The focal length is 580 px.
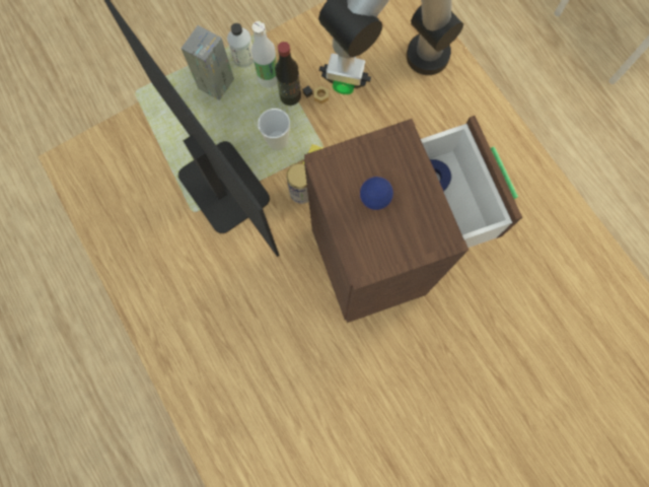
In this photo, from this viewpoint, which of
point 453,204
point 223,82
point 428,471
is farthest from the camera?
point 223,82

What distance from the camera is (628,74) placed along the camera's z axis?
8.006ft

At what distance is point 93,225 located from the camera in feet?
4.915

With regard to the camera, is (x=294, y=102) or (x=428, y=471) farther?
(x=294, y=102)

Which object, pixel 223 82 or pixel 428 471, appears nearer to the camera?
pixel 428 471

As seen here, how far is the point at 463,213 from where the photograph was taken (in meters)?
1.162

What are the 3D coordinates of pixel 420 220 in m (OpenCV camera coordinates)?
(0.166, -0.040, 1.007)

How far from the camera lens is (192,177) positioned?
4.977ft

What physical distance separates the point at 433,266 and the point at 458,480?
59.6cm

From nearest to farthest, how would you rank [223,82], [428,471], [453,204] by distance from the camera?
1. [453,204]
2. [428,471]
3. [223,82]

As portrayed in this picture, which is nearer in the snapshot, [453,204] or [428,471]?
[453,204]

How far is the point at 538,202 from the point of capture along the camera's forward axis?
1.500 metres

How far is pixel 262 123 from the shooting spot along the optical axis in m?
1.478

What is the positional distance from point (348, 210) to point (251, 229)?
0.530 m

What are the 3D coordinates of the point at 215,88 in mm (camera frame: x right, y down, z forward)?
(-289, -410, 1524)

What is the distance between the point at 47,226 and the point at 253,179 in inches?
48.20

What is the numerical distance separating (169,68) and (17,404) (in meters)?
1.480

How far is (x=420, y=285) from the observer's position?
1223mm

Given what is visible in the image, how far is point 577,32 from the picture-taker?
2493 mm

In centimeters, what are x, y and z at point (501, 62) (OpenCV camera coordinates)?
(74.6, -76.4, 246.3)

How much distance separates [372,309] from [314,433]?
0.323 metres

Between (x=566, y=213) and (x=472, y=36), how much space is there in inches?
50.89

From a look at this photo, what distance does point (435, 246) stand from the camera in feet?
3.265
